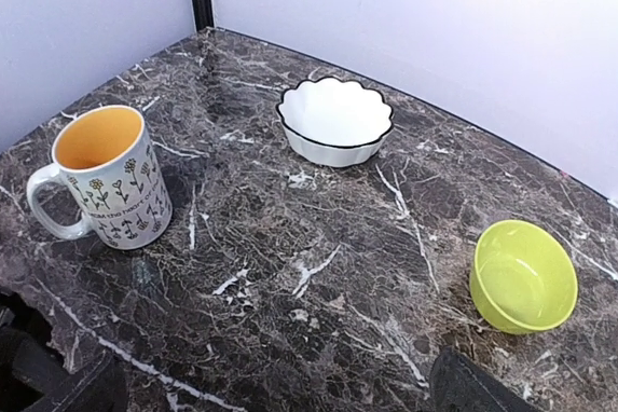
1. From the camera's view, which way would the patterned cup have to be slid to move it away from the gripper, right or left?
left
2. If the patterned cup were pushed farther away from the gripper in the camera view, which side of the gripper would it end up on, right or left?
left
